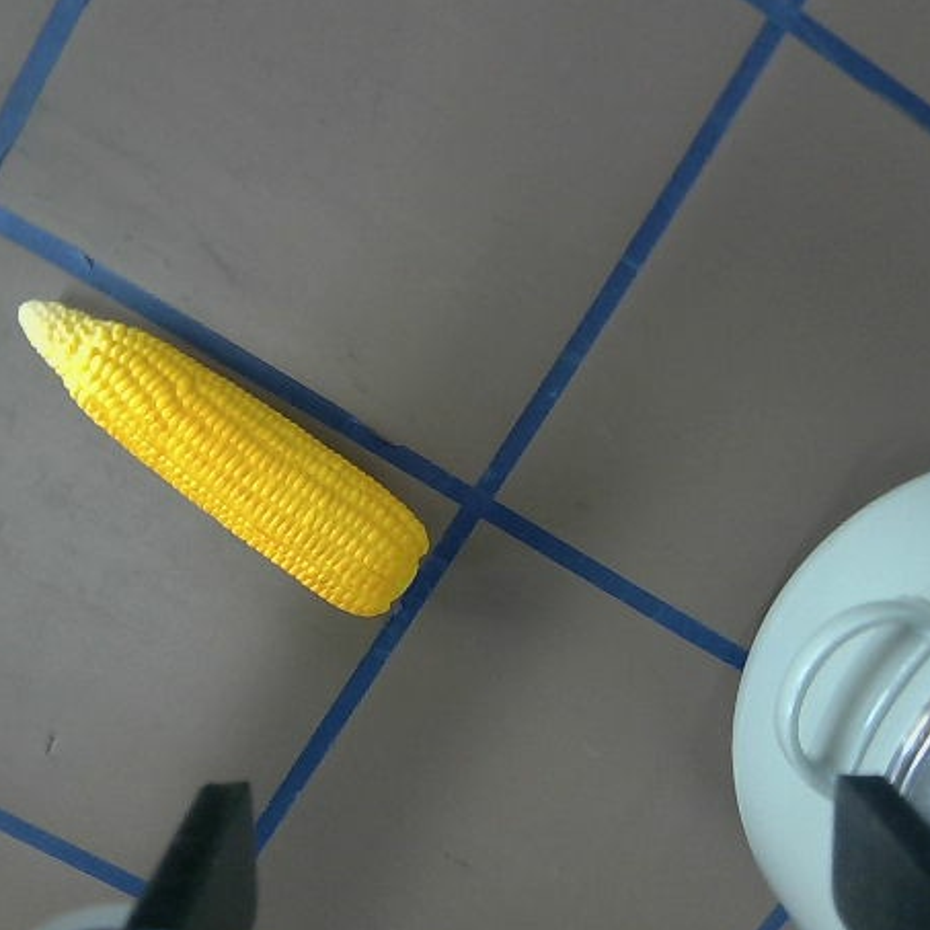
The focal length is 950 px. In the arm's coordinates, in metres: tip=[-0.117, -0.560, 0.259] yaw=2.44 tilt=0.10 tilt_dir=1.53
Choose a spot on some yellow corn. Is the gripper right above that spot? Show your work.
Yellow corn: at (306, 508)
Spot straight below the gripper: (451, 481)
Gap right in the image ~ -0.058 m
Gap up in the image ~ 0.001 m
Image right, in the arm's axes = (cos(yaw), sin(yaw)) = (cos(2.44), sin(2.44)) = (-0.764, 0.645)
Image up, in the arm's axes = (-sin(yaw), cos(yaw)) = (-0.645, -0.764)
Move = gap right * image right + gap up * image up = -0.058 * (-0.764, 0.645) + 0.001 * (-0.645, -0.764) = (0.044, -0.038) m
Target = tip + move = (-0.117, -0.560) + (0.044, -0.038) = (-0.073, -0.598) m
Length of the move = sqrt(0.044**2 + (-0.038)**2) = 0.058 m
Lined up (within 0.02 m)? 0.058 >= 0.02, so no
